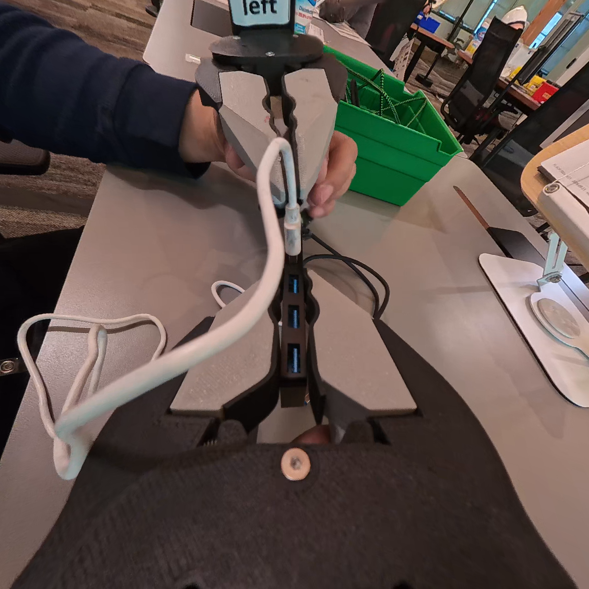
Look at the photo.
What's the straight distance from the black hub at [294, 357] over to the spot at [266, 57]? Estimated: 0.178m.
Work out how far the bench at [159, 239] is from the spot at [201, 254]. My estimate is 0.039m.
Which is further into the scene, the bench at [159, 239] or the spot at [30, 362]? Farther: the bench at [159, 239]
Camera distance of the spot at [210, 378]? I'd estimate 0.072m.
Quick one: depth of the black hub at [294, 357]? Approximately 0.098m.
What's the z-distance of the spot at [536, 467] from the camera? The spot at [536, 467] sits about 0.220m away.
